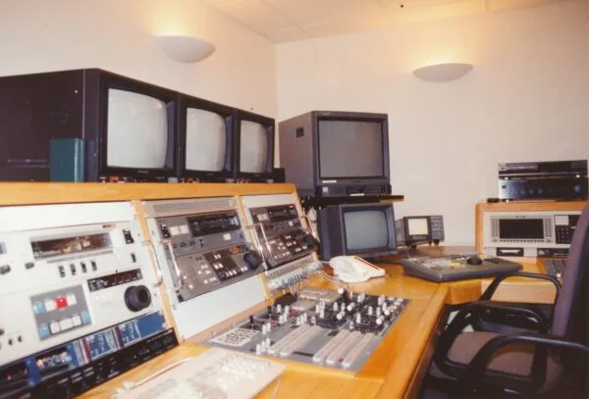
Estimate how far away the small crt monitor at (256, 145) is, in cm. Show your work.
Opposite edges: (254, 112), (252, 181)
Physical size parallel to the image plane ≈ 31.9 cm
Apparent size = √((254 − 252)² + (181 − 112)²) = 69 px
Focal length ≈ 440 px
Distance from the camera = focal length × physical size ÷ apparent size = 440 × 31.9 ÷ 69 = 203.4 cm
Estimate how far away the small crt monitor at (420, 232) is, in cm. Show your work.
Opposite edges: (396, 231), (443, 229)
Physical size parallel to the image plane ≈ 29.9 cm
Apparent size = √((443 − 396)² + (231 − 229)²) = 47 px
Distance from the camera = focal length × physical size ÷ apparent size = 440 × 29.9 ÷ 47 = 279.9 cm
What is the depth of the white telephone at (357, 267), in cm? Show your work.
Opposite edges: (331, 269), (383, 269)
Physical size parallel to the image plane ≈ 24.0 cm
Apparent size = 383 − 331 = 52 px
Distance from the camera = focal length × physical size ÷ apparent size = 440 × 24.0 ÷ 52 = 203.1 cm
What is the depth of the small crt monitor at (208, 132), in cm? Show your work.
Opposite edges: (204, 99), (204, 182)
Physical size parallel to the image plane ≈ 33.2 cm
Apparent size = 182 − 99 = 83 px
Distance from the camera = focal length × physical size ÷ apparent size = 440 × 33.2 ÷ 83 = 176.0 cm
